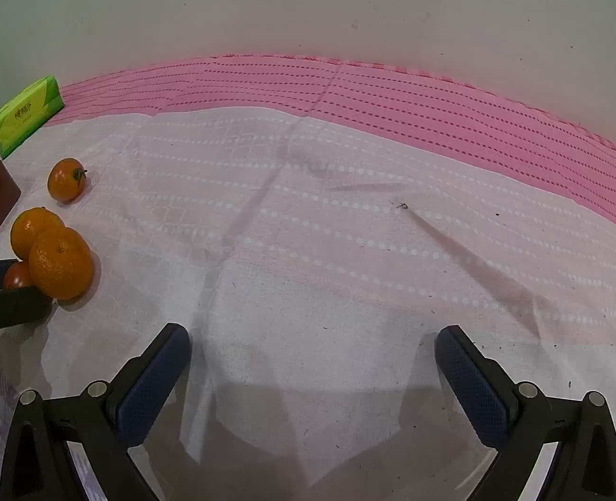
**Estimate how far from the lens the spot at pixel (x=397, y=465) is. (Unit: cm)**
8.2 centimeters from the camera.

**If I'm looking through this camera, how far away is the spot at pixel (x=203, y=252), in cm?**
13.5 centimeters from the camera.

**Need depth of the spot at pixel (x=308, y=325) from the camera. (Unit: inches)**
4.5 inches, roughly.

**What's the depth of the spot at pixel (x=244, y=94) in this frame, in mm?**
The depth is 232 millimeters.

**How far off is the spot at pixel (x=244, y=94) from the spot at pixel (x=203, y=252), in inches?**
Around 6.7 inches.

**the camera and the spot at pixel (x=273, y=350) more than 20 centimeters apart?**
No.

